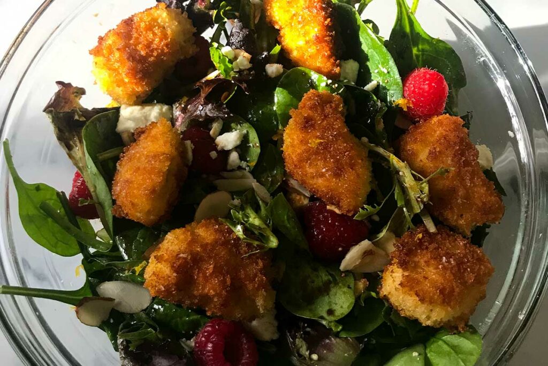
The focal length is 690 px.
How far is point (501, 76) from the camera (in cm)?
27.2
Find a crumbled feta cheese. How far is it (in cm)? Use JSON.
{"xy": [141, 116], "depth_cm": 25.3}
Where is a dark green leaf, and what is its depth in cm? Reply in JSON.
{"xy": [98, 175], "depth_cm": 24.4}
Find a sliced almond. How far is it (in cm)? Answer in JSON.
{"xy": [126, 296], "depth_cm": 24.3}
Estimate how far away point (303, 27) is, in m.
0.25
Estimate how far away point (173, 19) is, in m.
0.25
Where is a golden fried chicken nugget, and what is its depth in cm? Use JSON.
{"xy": [211, 272], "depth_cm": 22.6}
